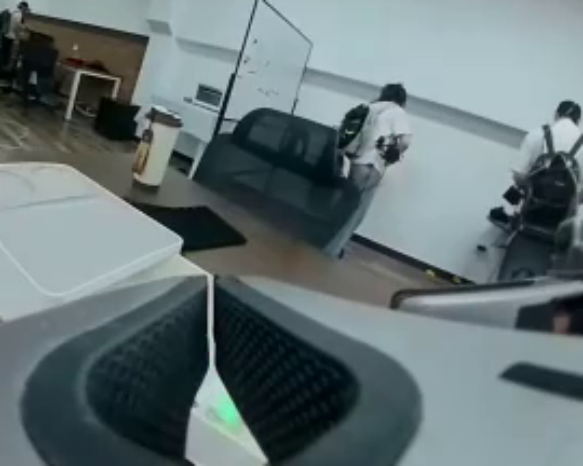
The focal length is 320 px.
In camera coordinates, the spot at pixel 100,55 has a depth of 130 in.
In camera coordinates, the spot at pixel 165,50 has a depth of 124 in.
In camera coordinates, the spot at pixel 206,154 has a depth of 41 in.
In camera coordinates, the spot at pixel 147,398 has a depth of 3 in.
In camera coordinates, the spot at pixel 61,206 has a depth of 13 in.
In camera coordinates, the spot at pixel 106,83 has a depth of 133 in.
